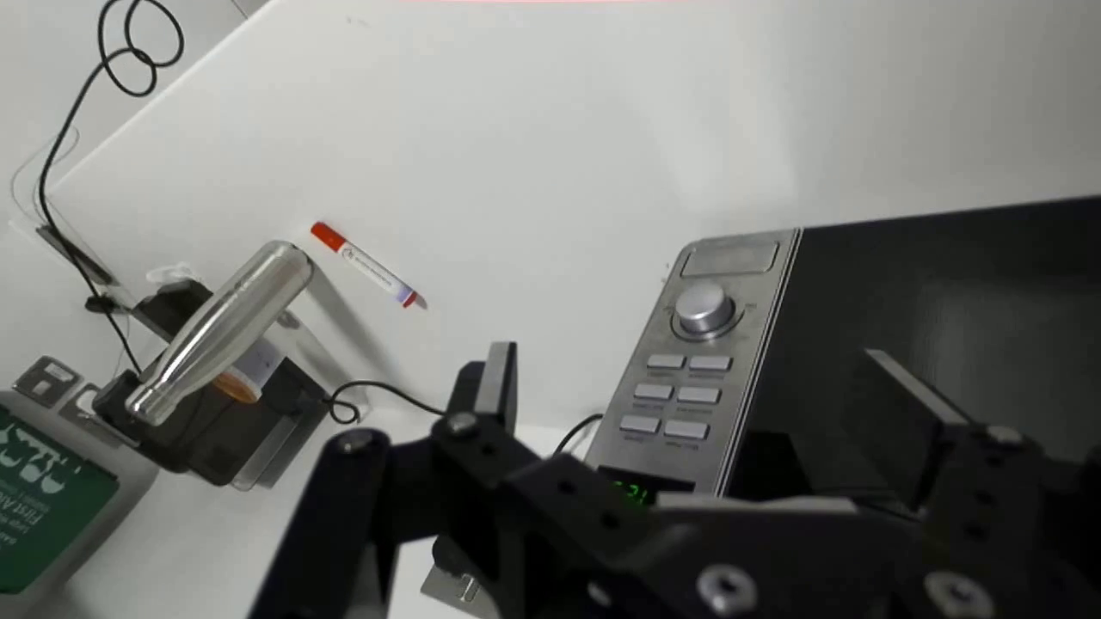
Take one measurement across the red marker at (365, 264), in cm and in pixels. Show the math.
Real size ≈ 15.5 cm
Opposite edges: (314, 223), (421, 308)
Size in the image = sqrt((421 - 314)^2 + (308 - 223)^2) = 137 px
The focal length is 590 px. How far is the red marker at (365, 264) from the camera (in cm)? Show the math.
Depth = focal length * real size / size in the image = 590 * 15.5 / 137 = 66.8 cm
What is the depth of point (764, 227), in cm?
40.0
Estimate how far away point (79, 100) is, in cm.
105.5
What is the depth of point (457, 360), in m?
0.79
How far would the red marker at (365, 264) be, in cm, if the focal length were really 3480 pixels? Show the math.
Depth = focal length * real size / size in the image = 3480 * 15.5 / 137 = 393.7 cm
